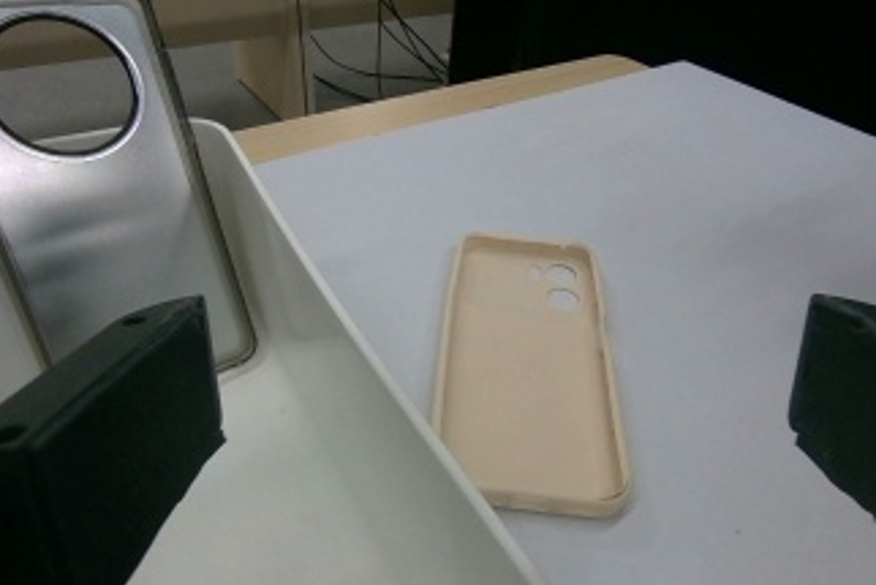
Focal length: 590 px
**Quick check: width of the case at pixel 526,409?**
It's about 83 mm across.

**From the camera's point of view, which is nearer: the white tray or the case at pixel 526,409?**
Closer: the white tray

